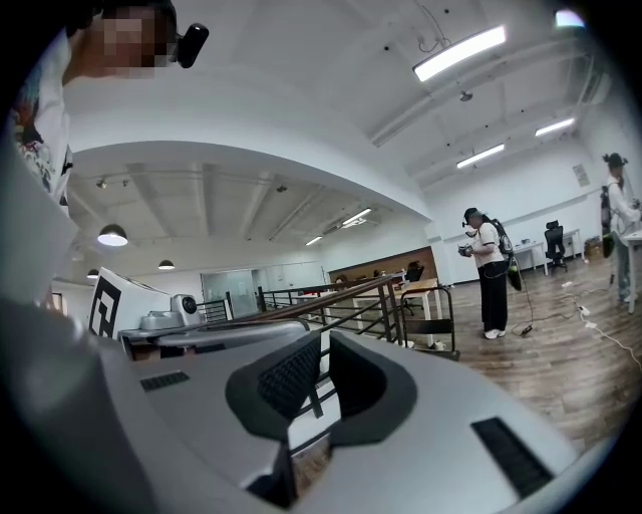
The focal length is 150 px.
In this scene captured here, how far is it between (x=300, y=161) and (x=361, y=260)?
18.806 feet

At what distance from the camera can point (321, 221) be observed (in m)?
5.982

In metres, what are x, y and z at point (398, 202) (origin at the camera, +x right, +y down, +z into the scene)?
(1.304, -0.983, 2.378)

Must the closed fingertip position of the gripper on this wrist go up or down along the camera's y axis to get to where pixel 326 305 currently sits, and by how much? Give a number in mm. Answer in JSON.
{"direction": "down", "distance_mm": 298}

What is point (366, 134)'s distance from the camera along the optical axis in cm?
236.5

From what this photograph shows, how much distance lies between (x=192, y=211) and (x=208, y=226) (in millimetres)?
1206

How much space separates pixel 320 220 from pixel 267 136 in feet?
15.889

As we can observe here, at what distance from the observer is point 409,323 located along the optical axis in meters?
1.379

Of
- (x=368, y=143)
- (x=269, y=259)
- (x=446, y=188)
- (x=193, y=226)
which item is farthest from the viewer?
(x=269, y=259)

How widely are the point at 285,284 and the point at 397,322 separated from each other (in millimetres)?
5526

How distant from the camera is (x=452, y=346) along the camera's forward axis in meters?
1.021

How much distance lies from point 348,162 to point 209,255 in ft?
21.342

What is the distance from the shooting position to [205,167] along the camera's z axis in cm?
231.4

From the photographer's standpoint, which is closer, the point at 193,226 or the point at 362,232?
the point at 193,226

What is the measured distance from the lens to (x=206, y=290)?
572.3 cm

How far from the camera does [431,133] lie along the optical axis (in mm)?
2168

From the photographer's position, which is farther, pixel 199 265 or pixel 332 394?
pixel 199 265

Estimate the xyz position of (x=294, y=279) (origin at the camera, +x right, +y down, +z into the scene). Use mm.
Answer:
(-1281, 912, 6680)

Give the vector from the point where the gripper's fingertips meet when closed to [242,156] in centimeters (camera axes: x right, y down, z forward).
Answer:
(-61.2, -84.3, 84.7)

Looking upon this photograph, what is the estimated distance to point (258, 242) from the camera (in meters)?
6.742

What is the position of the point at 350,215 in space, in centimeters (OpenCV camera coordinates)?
(103.3, -164.9, 554.1)

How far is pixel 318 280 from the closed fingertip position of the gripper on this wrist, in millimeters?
7012

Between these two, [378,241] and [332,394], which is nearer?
[332,394]

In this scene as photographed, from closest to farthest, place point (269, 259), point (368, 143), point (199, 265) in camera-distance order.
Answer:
point (368, 143)
point (199, 265)
point (269, 259)

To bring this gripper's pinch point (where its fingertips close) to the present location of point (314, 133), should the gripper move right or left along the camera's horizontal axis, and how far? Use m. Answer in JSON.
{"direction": "left", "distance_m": 0.090}

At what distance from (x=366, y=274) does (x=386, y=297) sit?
15.763ft

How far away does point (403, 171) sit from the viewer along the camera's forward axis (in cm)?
327.0
